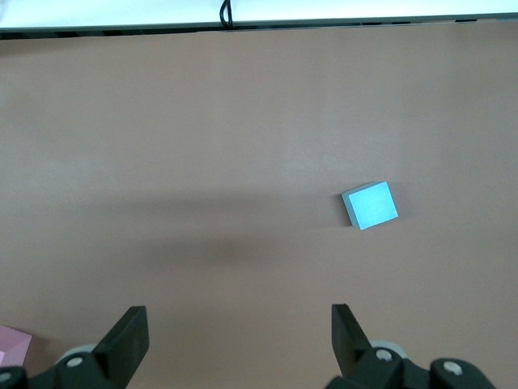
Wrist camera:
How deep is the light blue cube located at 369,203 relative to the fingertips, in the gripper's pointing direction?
Around 32.3 cm to go.
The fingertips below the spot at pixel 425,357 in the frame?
No.
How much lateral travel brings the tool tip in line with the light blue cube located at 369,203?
18.2 cm to the right, roughly.
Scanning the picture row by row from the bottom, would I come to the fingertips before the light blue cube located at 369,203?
Yes.
